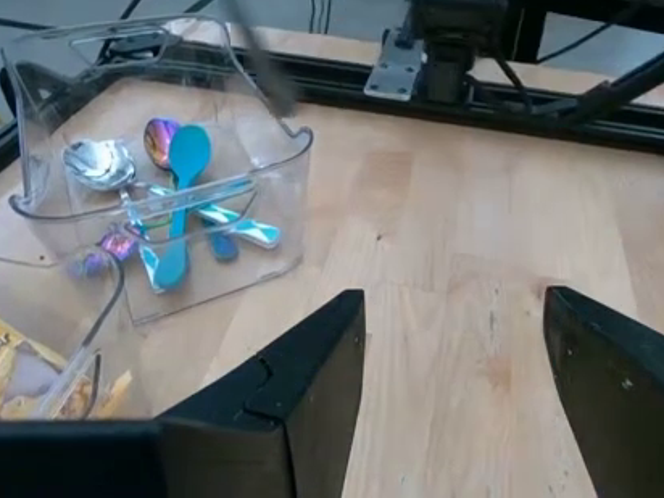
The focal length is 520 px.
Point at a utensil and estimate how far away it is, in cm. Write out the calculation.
Pixel: (99, 161)
Edges: (63, 163), (134, 167)
Size in the image = √((134 - 63)² + (167 - 163)²) = 71 px
True size ≈ 5.6 cm
Distance from the camera = focal length × true size / size in the image = 520 × 5.6 / 71 = 41.0 cm
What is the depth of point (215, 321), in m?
0.343
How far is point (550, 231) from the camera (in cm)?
43.6
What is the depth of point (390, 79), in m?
0.568
